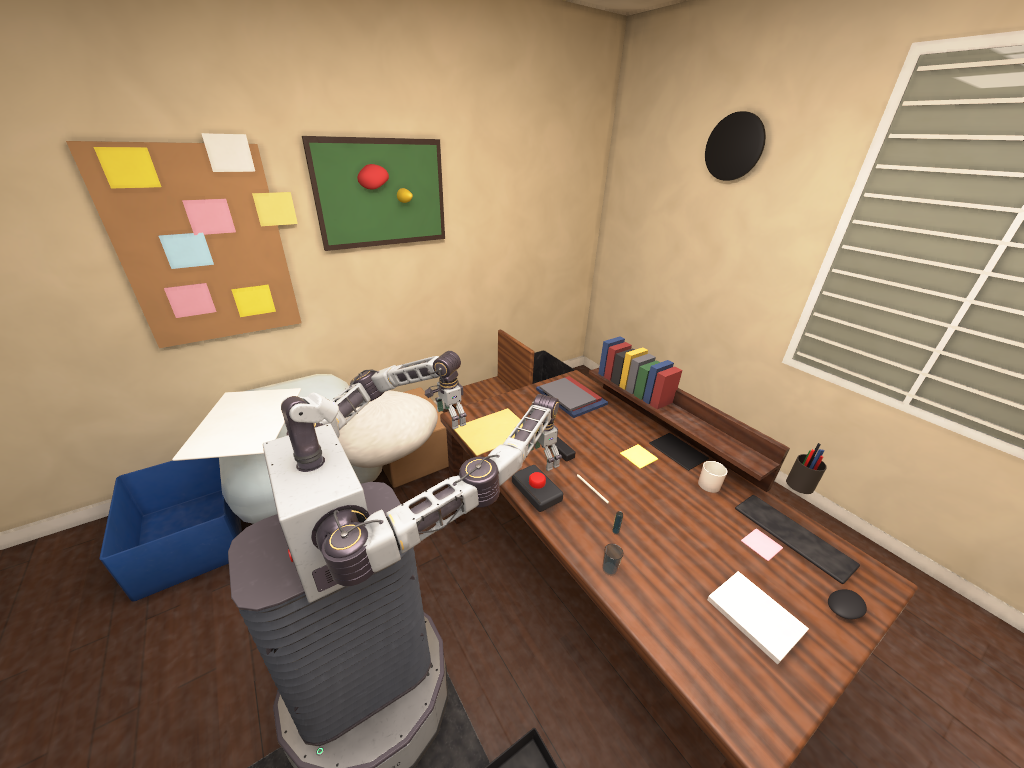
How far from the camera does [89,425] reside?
2.213 metres

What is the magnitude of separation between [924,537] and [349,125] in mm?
3809

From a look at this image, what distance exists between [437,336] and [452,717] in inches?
89.97

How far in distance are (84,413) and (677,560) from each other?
9.638ft

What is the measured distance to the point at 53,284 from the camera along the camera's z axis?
75.02 inches

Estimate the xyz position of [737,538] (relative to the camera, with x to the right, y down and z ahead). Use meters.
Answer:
(0.812, 0.557, 1.499)

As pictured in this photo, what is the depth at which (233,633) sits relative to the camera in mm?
1885

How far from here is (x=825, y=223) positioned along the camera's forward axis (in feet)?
7.311

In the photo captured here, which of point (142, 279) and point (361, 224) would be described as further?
point (361, 224)

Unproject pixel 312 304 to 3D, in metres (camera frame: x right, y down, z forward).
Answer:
(-1.228, -0.490, 2.561)

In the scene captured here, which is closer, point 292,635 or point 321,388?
point 292,635

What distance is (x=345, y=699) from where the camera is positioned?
4.261 ft

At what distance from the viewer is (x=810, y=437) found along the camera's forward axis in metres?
2.578

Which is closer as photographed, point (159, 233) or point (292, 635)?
point (292, 635)

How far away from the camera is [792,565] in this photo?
1.409m

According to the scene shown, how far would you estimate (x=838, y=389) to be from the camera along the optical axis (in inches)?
93.79

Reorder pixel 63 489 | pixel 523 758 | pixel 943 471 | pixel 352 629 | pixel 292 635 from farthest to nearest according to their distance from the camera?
pixel 63 489
pixel 943 471
pixel 523 758
pixel 352 629
pixel 292 635

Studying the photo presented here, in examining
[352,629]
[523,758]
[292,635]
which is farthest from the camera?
[523,758]

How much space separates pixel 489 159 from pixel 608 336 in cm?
181.7

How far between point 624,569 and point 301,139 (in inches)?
99.36

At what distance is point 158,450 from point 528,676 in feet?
7.913

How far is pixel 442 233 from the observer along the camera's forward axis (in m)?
2.782

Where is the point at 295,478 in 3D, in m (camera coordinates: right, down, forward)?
(-0.537, 0.234, 1.031)
